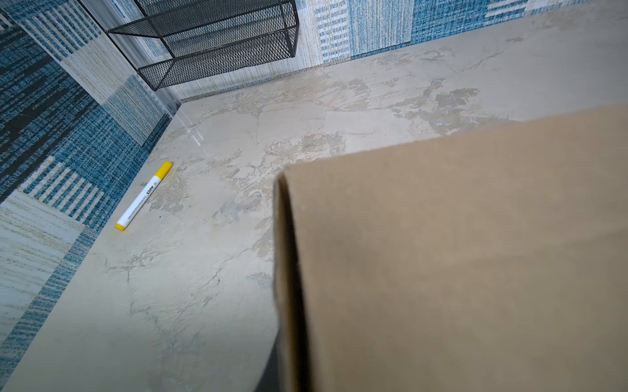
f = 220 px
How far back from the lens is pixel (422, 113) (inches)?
13 in
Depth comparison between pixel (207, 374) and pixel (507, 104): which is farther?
Pixel (507, 104)
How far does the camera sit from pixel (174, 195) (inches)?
15 in
